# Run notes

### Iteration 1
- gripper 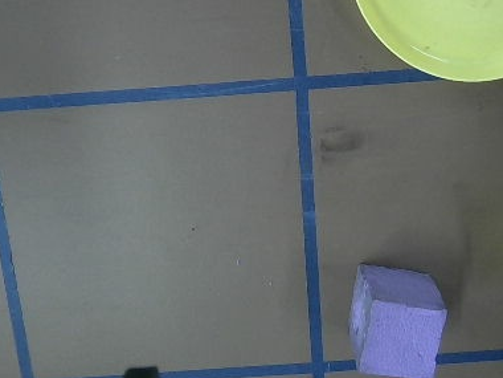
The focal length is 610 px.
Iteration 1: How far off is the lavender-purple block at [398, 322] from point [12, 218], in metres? ~0.305m
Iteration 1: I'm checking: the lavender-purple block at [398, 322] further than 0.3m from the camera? yes

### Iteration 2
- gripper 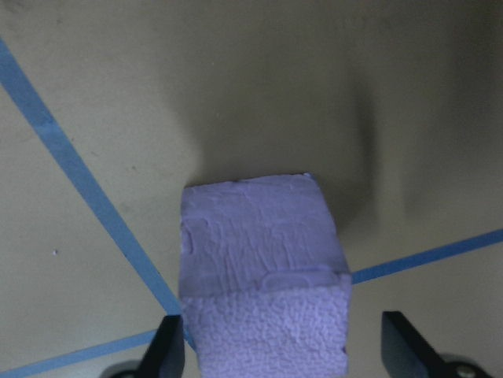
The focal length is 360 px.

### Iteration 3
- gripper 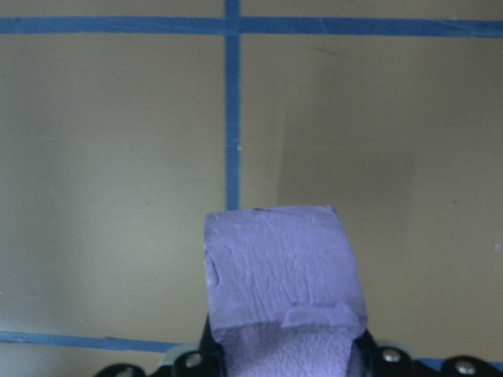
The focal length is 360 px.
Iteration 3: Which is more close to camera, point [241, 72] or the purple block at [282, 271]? the purple block at [282, 271]

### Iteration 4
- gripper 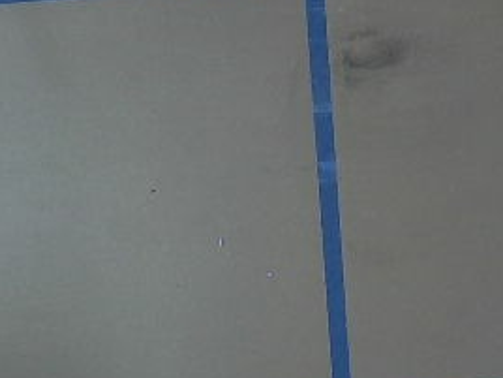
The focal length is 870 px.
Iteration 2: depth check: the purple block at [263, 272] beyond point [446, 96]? no
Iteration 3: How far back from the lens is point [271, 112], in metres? ~0.233m
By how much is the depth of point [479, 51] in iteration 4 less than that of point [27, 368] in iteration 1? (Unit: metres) 0.097m
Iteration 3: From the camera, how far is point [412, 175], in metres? ~0.238m
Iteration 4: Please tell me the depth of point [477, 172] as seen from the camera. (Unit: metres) ~0.452m
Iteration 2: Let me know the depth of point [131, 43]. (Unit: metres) ~0.131m
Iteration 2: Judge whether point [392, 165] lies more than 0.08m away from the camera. yes
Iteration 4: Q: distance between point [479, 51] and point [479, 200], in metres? ~0.078m
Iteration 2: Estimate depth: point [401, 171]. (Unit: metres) ~0.171m
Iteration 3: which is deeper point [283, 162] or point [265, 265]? point [283, 162]
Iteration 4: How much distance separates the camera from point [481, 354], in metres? ~0.477m
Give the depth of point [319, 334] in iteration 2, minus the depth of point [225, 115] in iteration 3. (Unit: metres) -0.109m
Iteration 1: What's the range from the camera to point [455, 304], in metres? ~0.494m
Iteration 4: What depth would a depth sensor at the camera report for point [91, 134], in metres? ~0.451m
